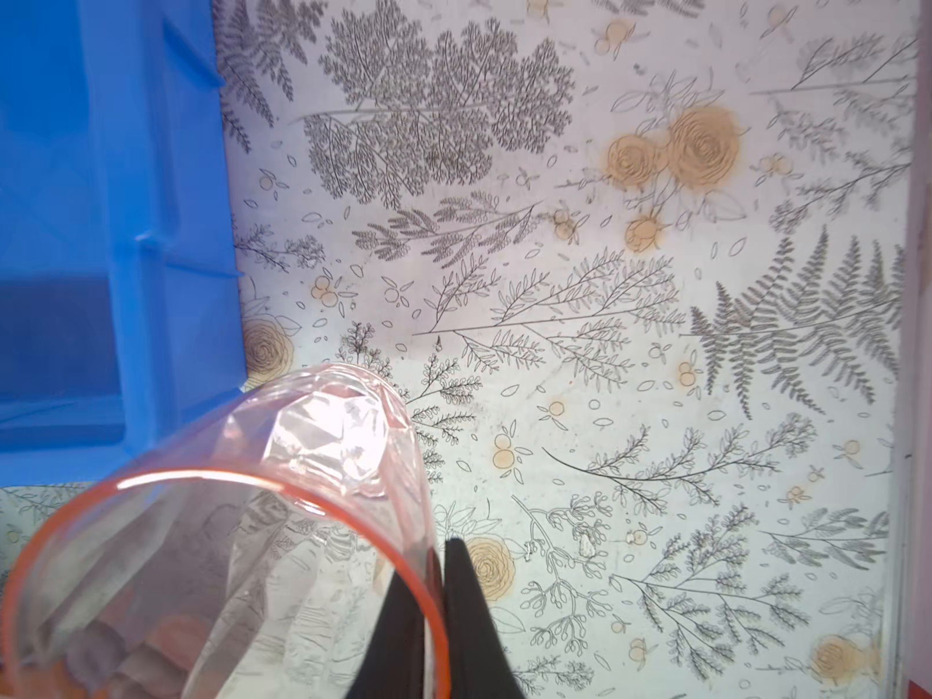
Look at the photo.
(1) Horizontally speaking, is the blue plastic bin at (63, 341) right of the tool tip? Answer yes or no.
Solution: No.
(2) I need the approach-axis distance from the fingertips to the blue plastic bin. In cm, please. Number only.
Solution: 14.5
